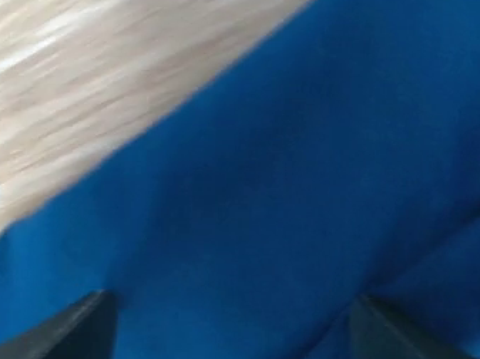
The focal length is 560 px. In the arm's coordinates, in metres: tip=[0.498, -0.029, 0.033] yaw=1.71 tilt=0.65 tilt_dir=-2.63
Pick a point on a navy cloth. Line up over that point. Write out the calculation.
Navy cloth: at (457, 141)
Spot straight below the gripper: (240, 293)
Error right in the image ≈ 0.054 m
Error up in the image ≈ 0.045 m
Image right, in the arm's axes = (cos(yaw), sin(yaw)) = (cos(1.71), sin(1.71)) = (-0.139, 0.990)
Image up, in the arm's axes = (-sin(yaw), cos(yaw)) = (-0.990, -0.139)
Move = error right × image right + error up × image up = 0.054 × (-0.139, 0.990) + 0.045 × (-0.990, -0.139) = (-0.052, 0.047) m
Goal = tip + move = (0.498, -0.029) + (-0.052, 0.047) = (0.446, 0.018) m
Length of the move = √((-0.052)² + 0.047²) = 0.070 m
Already lined up (within 0.02 m)? 0.070 ≥ 0.02, so no
